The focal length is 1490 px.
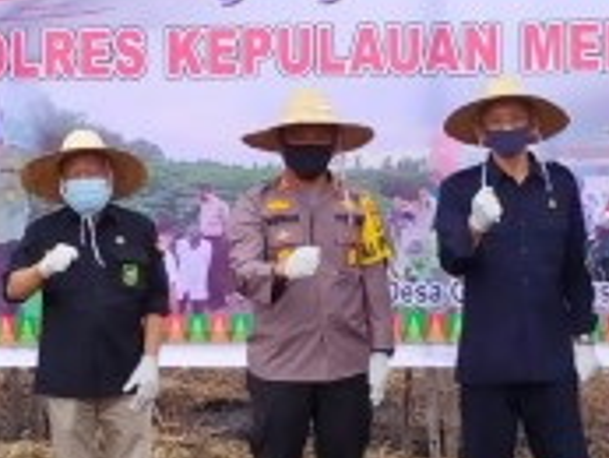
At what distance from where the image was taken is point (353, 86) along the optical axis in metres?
6.89

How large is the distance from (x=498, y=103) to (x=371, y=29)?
165 centimetres

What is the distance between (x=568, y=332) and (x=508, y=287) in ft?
0.95

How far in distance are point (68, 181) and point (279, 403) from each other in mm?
1118

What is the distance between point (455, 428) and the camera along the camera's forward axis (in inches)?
310

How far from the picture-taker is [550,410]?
208 inches

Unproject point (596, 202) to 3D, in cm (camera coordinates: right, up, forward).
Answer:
(135, 12, 696)

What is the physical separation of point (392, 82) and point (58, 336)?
2.25 metres

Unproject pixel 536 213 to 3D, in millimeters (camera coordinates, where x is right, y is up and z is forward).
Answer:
(816, 57, 5279)

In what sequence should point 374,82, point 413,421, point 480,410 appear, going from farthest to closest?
point 413,421 → point 374,82 → point 480,410

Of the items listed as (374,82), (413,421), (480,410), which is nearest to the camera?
(480,410)

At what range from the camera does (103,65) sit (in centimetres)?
693

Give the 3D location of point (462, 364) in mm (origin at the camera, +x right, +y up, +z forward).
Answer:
(559, -479, 5308)

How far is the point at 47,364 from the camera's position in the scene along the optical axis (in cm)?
540

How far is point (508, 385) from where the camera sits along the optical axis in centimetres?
528

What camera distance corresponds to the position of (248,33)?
6.91 meters

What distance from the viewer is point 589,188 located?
22.9 feet

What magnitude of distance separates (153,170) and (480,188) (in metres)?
2.14

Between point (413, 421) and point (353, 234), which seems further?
point (413, 421)

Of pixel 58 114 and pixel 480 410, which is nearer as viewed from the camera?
pixel 480 410

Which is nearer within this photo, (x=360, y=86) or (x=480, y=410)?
(x=480, y=410)

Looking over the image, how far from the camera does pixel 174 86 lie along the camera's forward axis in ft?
22.7

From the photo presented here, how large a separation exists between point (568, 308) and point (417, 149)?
1.75 metres
